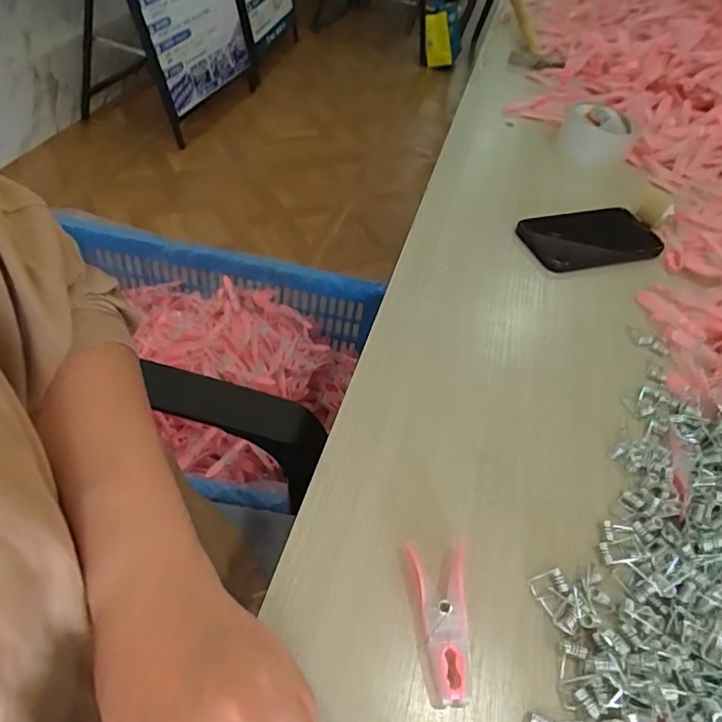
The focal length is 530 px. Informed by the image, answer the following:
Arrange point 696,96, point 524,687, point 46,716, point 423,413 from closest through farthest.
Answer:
point 46,716 < point 524,687 < point 423,413 < point 696,96

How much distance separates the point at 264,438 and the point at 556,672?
0.30 m

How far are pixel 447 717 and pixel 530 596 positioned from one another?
8.2 centimetres

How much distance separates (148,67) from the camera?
5.478ft

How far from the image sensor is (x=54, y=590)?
0.22m

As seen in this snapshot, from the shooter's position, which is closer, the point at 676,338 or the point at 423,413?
the point at 423,413

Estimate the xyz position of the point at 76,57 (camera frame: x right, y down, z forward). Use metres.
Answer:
(-0.910, -0.971, 1.694)

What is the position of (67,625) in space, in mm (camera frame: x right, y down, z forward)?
(-130, 117, 235)

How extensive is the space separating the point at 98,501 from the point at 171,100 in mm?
1744

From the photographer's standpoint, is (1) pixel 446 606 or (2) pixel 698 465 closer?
(1) pixel 446 606

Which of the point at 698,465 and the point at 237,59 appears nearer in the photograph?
the point at 698,465

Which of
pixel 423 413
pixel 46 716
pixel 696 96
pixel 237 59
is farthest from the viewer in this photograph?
pixel 237 59

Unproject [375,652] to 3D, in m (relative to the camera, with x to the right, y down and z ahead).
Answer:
(0.007, 0.150, 0.272)

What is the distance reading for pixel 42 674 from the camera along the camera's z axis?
22.0 centimetres

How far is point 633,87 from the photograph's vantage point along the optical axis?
839 mm

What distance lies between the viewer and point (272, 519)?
0.51 m

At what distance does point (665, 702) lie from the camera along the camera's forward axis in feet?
0.87

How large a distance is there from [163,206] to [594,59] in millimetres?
1286

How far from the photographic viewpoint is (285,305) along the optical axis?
97.6 centimetres

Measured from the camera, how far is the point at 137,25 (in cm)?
156.8

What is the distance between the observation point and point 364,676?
0.869 feet

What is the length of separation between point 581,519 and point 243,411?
29.3cm

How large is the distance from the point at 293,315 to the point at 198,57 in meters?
1.27
